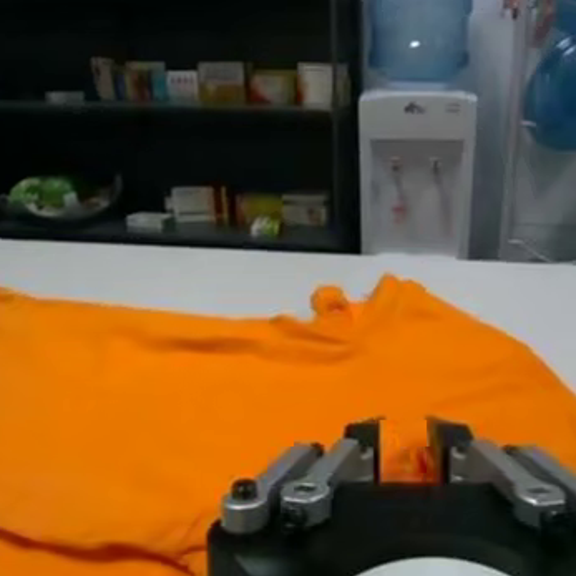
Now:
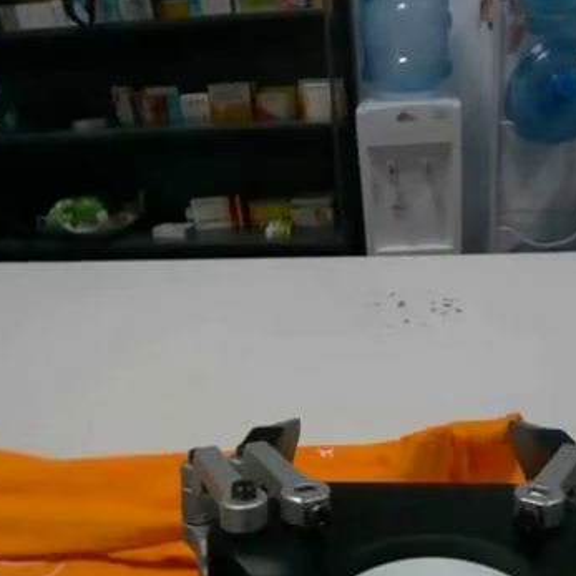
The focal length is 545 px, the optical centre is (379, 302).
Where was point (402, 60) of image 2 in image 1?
[414, 44]
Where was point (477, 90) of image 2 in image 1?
[494, 87]
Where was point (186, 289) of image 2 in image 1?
[116, 284]
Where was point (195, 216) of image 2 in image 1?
[175, 207]
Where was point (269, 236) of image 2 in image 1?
[255, 234]
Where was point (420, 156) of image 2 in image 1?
[428, 154]
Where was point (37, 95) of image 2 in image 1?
[8, 61]
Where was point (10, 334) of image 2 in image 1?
out of view
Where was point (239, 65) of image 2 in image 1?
[234, 43]
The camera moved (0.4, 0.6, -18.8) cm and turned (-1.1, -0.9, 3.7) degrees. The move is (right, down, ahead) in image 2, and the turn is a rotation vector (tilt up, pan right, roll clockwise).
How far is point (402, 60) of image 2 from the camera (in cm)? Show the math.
Same point in image 1: (414, 44)
Lens distortion: small
Corrected for the turn = (414, 44) rotated by (1.1, 0.9, -3.7) degrees = (406, 29)
Shift in y = 29 - 60 = -31 px
Pixels from centre = 29 - 302 = -273 px
Depth = (focal length * move down - pixels from centre * move ahead) / shift = (545 * 0.6 - (-273) * (-18.8)) / (-31) = (327 - 5132.4) / (-31) = -4805.4 / (-31) = 155.0 cm
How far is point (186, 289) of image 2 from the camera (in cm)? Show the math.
Same point in image 1: (116, 284)
Lens distortion: small
Corrected for the turn = (116, 284) rotated by (1.1, 0.9, -3.7) degrees = (125, 290)
Shift in x = 125 - 186 = -61 px
Pixels from centre = 125 - 379 = -254 px
Depth = (focal length * move right - pixels from centre * move ahead) / shift = (545 * 0.4 - (-254) * (-18.8)) / (-61) = (218 - 4775.2) / (-61) = -4557.2 / (-61) = 74.7 cm
